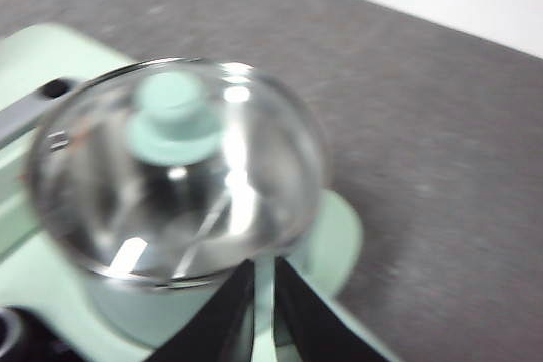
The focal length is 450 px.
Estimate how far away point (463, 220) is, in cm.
39.5
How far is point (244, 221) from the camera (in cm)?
31.3
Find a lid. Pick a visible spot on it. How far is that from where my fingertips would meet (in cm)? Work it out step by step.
Where the fingertips would meet: pixel (265, 274), depth ≈ 12.3 cm
Lid: pixel (177, 169), depth ≈ 22.0 cm
Forward = object depth - fingertip depth = 22.0 - 12.3 = 9.7 cm
Right of the fingertips ≈ -4.2 cm
Down from the fingertips ≈ -2.8 cm
Total distance = √(forward² + right² + down²) = √(9.7² + (-4.2)² + (-2.8)²) = 10.9 cm
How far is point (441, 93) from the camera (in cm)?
51.0
